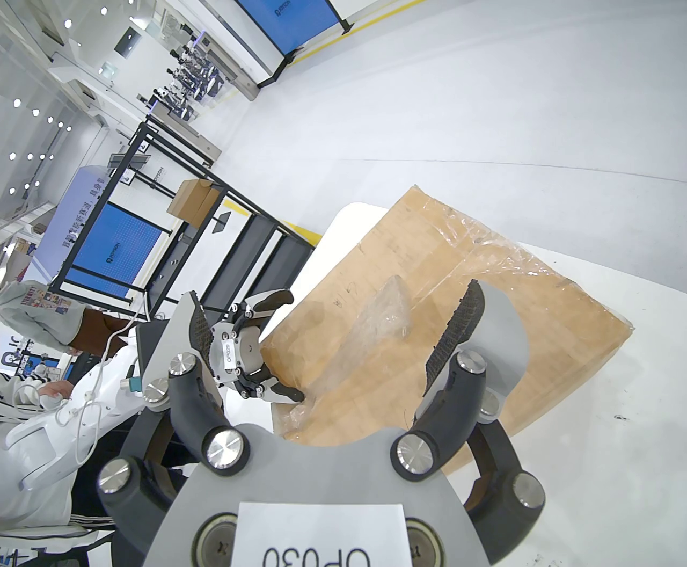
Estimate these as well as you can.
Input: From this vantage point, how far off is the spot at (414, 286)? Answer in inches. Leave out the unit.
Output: 9.9
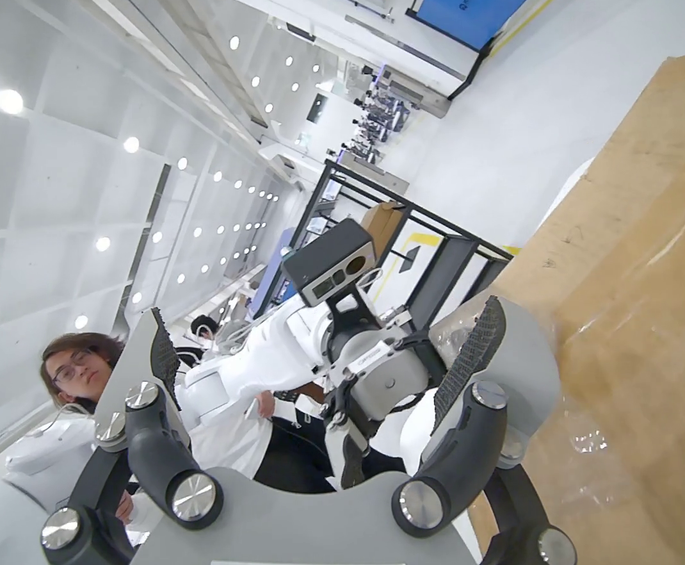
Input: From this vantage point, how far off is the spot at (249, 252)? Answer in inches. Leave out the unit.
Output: 240.2
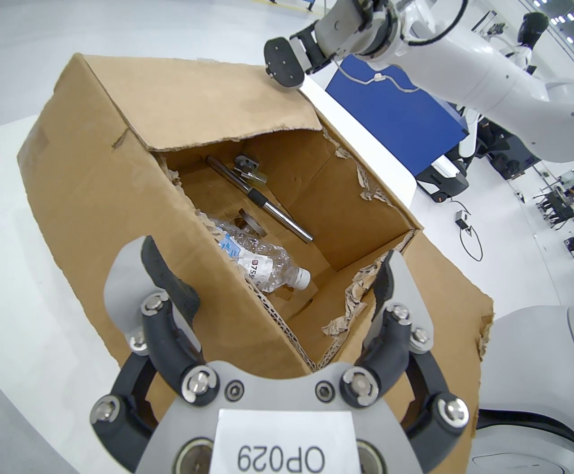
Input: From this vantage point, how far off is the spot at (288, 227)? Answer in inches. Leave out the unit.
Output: 14.8
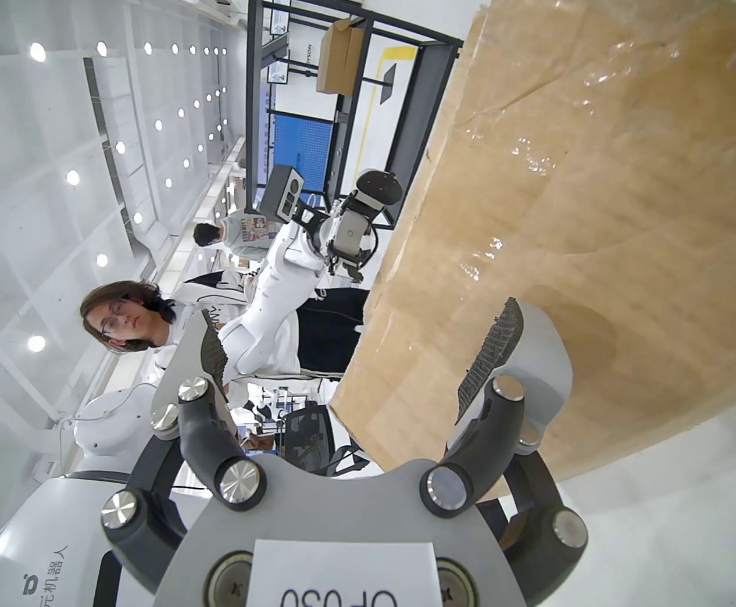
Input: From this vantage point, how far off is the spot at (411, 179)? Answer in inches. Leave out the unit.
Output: 48.8
